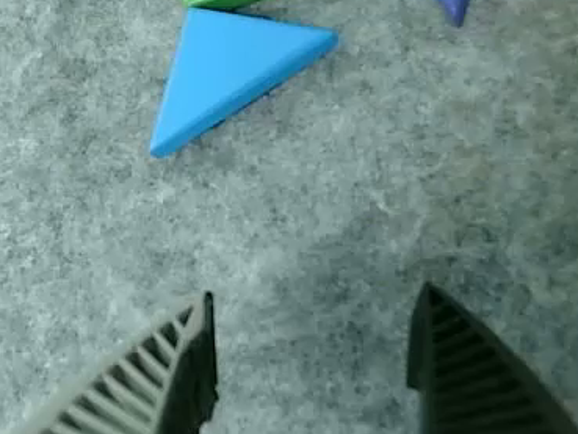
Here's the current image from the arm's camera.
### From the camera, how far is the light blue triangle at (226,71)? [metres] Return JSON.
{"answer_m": 0.15}

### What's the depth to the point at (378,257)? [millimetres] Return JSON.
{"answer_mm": 143}

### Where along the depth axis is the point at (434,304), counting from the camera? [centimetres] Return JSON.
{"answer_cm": 12}

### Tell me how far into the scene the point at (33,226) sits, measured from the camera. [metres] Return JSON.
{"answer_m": 0.16}

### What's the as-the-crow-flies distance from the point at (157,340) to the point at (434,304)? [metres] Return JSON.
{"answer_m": 0.05}

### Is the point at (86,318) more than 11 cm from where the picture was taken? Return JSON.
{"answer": true}

